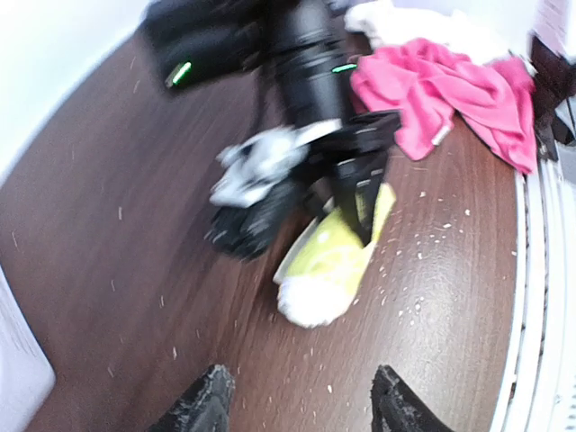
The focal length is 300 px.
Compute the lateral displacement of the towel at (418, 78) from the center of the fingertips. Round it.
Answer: Right 6 in
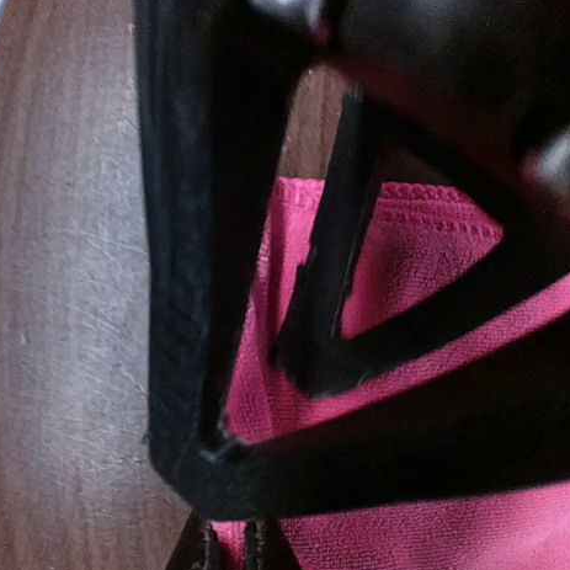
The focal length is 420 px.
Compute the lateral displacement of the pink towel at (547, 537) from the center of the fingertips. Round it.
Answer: Right 4 in
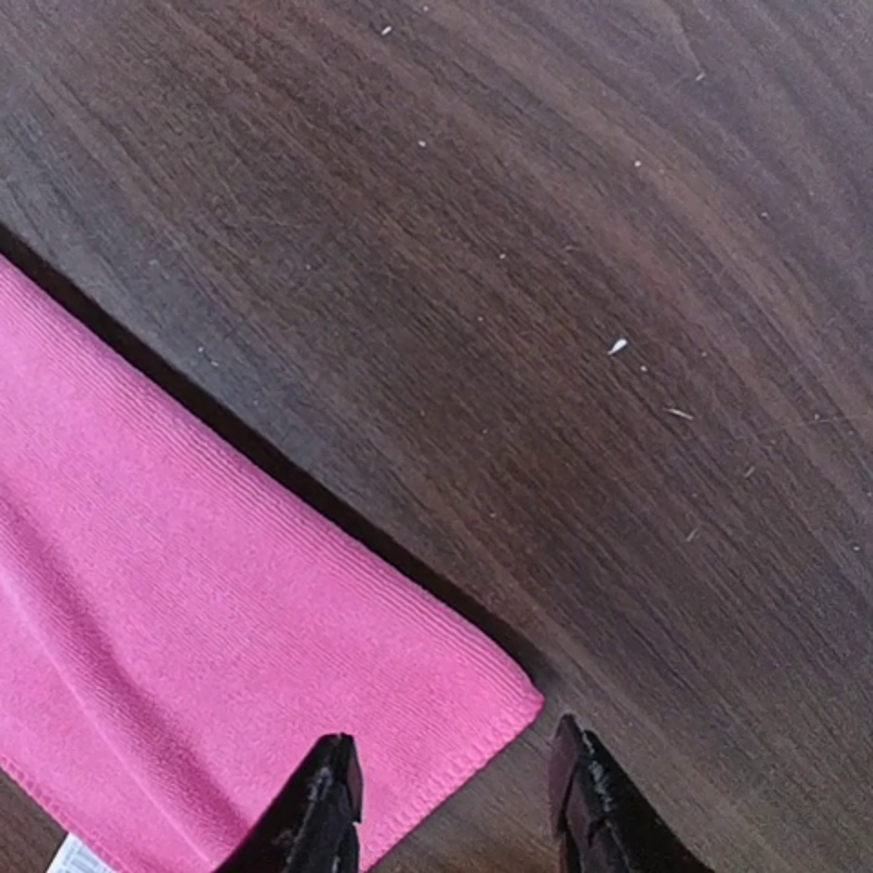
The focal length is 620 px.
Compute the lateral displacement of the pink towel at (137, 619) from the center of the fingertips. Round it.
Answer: Left 3 in
